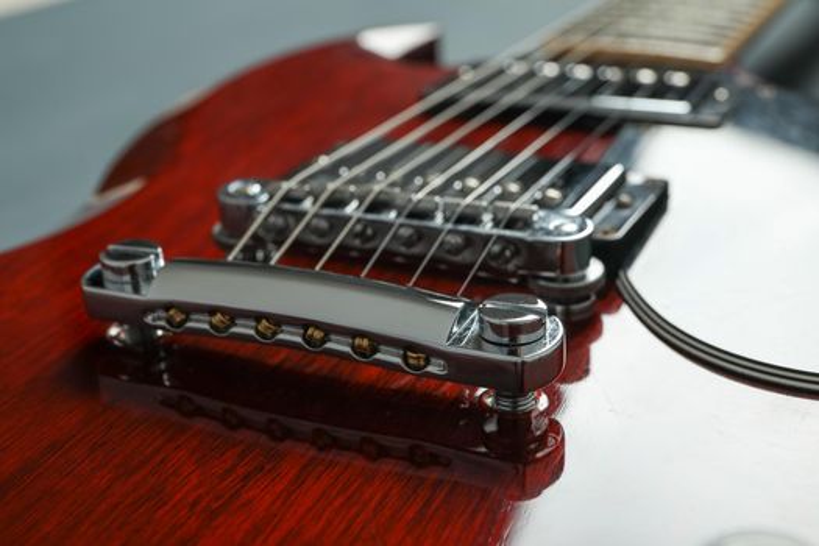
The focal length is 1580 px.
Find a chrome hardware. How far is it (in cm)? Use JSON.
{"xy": [345, 322], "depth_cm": 31.5}
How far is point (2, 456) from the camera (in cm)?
31.1
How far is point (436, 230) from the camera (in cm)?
36.4
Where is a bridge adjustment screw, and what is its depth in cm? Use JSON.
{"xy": [512, 319], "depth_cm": 30.2}
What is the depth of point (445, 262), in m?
0.365
